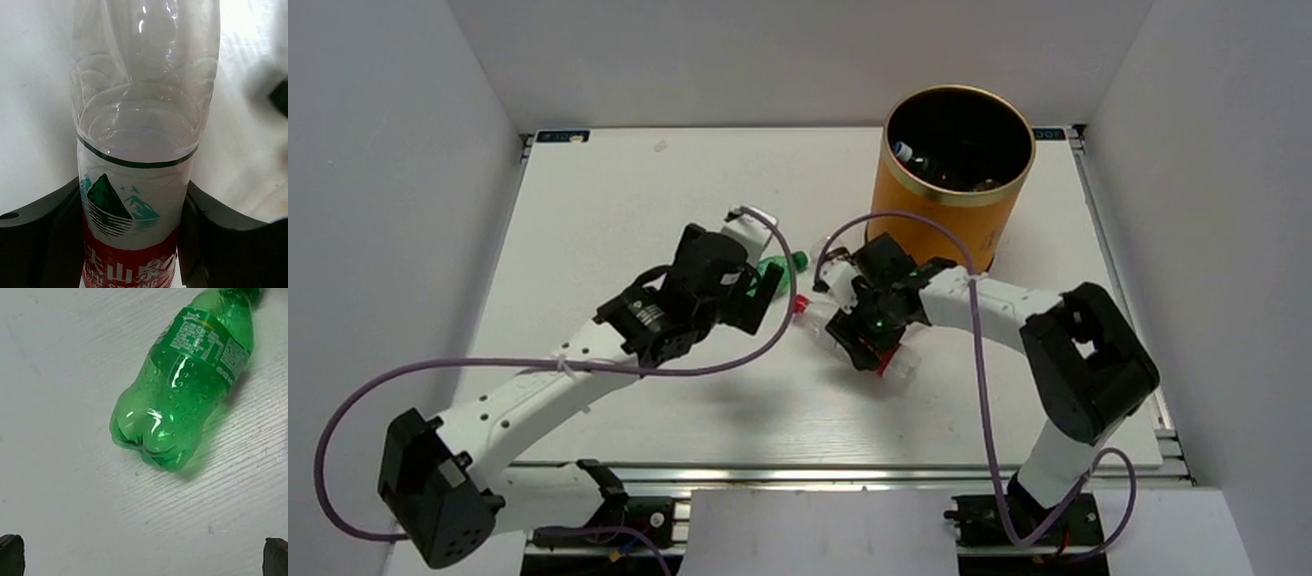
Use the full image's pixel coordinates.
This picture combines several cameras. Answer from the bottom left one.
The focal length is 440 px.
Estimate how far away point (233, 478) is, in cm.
32.2
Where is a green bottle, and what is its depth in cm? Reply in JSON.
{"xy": [187, 365], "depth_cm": 27.7}
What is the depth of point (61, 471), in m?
0.35
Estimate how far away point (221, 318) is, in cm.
28.4
